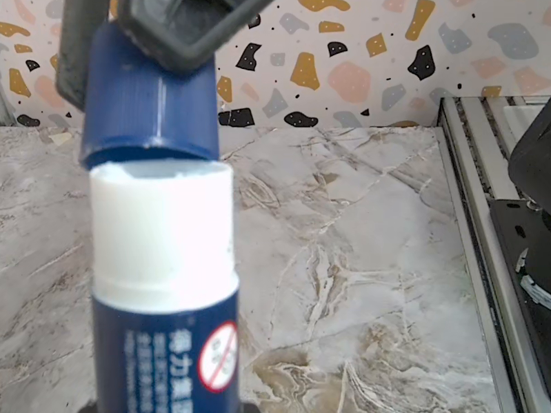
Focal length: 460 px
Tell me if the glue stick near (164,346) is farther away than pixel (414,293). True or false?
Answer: false
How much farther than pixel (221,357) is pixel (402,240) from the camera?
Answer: That's about 418mm.
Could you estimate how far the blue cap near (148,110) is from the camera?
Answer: I'd say 74mm.
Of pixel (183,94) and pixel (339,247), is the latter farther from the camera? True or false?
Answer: true
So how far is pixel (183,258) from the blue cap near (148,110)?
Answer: Around 24mm.
